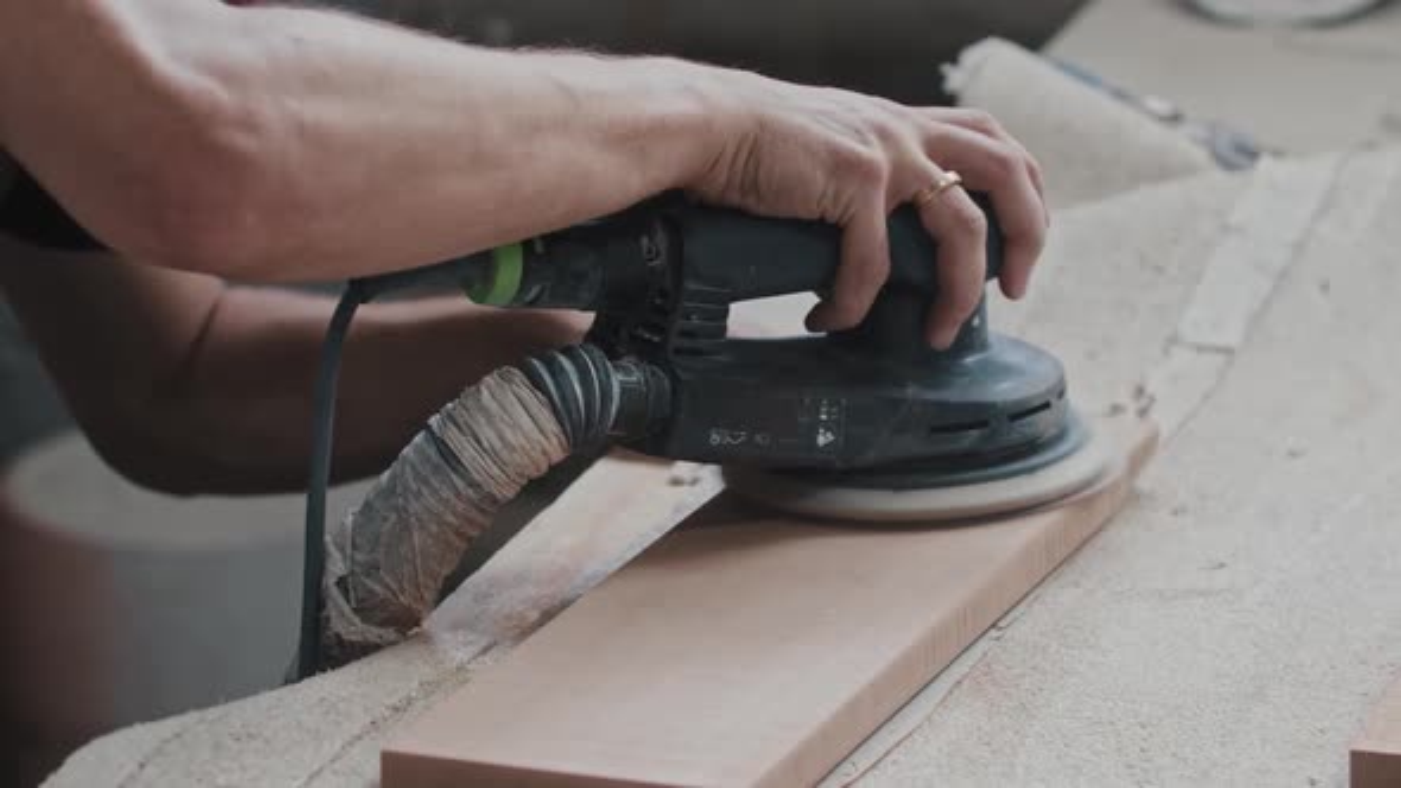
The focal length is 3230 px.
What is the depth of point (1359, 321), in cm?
155.9
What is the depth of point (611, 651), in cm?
116.8
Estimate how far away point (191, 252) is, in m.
1.081
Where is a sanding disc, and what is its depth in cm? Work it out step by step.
Position in the image: (924, 501)
Endpoints: (730, 487), (1105, 468)
Size in the image = sqrt((1105 - 730)**2 + (487 - 468)**2) = 375 px
Real size ~ 15.0 cm
Distance = focal length * real size / size in the image = 3230 * 15.0 / 375 = 129.2 cm
